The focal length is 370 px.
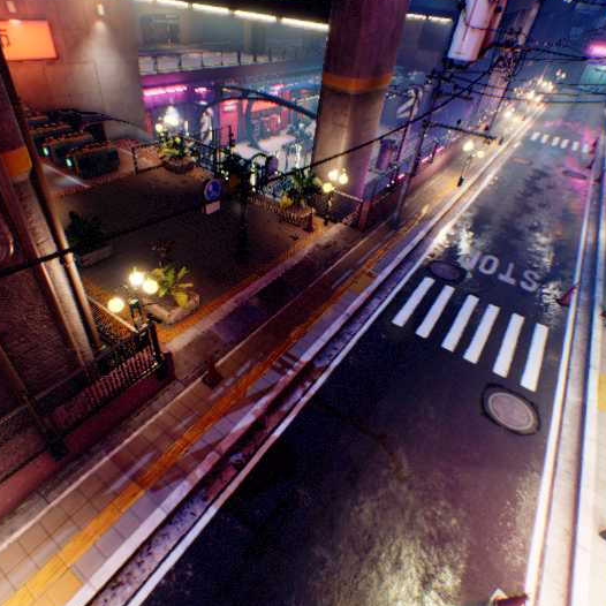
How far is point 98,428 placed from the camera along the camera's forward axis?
702 cm

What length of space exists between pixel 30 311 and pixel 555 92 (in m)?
68.0

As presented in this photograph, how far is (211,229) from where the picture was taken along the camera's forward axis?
13662 millimetres

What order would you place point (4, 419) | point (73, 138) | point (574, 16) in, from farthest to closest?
point (574, 16) > point (73, 138) > point (4, 419)

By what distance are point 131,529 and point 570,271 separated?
672 inches

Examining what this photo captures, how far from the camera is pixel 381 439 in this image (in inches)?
328

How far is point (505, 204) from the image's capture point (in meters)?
19.8

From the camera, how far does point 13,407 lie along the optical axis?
22.7 ft

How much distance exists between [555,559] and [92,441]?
29.4 feet

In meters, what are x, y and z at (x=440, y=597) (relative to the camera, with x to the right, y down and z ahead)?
(2.28, 4.91, 6.24)

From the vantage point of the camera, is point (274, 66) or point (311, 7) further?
point (274, 66)

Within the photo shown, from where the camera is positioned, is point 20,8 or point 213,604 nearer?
point 213,604

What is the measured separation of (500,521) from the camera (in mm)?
7332

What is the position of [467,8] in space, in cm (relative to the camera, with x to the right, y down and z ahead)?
(444, -800, 1030)

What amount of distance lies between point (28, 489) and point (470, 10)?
15.1 meters

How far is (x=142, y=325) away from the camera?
8463mm

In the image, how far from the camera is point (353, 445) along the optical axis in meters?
8.14

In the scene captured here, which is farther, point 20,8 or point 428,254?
point 20,8

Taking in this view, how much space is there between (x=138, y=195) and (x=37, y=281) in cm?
999

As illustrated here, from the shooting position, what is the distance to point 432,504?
24.3 ft

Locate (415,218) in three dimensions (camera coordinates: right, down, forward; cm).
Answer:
(499, -379, 1680)

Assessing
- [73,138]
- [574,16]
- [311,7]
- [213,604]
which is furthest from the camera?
[574,16]

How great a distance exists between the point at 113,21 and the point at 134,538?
26.3 meters
